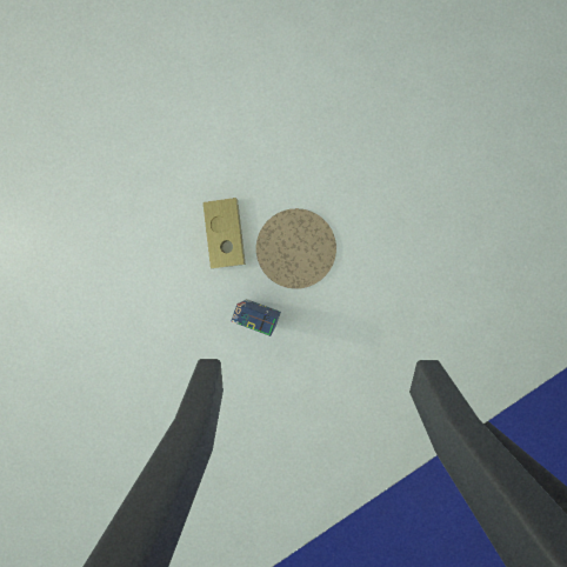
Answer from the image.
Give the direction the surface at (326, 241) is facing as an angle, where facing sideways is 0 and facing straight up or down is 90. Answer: 90°
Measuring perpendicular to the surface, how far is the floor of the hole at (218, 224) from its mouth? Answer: 4 mm
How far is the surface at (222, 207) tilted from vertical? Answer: 90°
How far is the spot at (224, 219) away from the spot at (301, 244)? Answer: 91 mm
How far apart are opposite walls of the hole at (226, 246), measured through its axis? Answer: 14 mm
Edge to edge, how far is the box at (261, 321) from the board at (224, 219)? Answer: 39 mm
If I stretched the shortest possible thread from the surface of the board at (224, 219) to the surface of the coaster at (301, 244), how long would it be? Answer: 14 mm
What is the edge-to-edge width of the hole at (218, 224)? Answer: 19 mm
